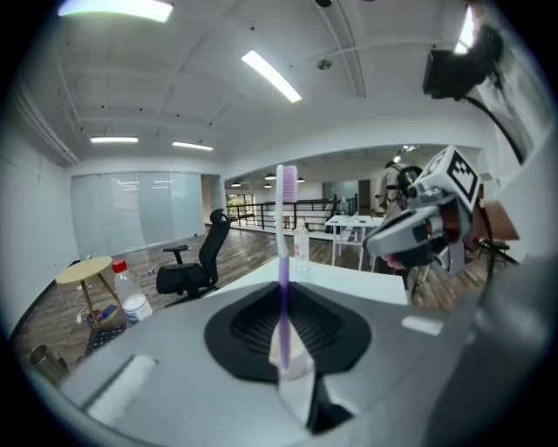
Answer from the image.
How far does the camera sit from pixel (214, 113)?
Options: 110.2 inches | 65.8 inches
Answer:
110.2 inches
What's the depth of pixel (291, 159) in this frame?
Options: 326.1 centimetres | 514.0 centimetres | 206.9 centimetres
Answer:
326.1 centimetres
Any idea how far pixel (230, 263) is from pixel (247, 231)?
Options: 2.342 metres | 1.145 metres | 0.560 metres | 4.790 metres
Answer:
2.342 metres
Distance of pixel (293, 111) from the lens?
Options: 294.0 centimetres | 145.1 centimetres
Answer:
294.0 centimetres
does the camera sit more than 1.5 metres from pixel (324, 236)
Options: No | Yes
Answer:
Yes
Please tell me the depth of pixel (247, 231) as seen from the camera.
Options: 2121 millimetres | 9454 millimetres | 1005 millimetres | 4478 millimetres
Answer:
4478 millimetres
